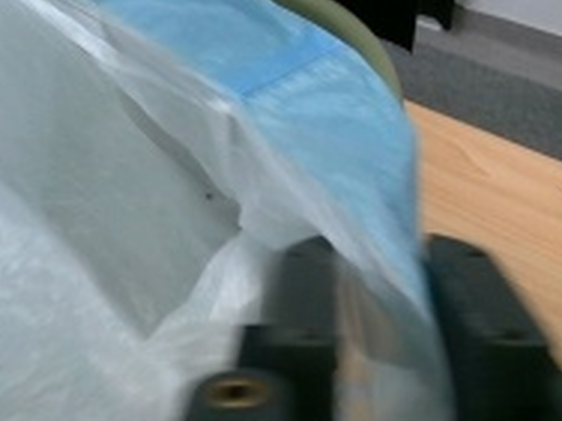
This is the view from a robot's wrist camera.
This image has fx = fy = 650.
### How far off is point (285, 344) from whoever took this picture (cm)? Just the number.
7.6

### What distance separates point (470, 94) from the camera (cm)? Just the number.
169.1

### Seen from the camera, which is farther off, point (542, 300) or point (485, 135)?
point (485, 135)

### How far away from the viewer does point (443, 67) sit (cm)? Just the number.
180.9

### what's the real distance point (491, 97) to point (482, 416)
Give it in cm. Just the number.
171.3

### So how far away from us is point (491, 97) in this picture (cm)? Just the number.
167.3

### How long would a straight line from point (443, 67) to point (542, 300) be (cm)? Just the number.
154.9

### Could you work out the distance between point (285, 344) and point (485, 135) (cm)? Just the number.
44.6

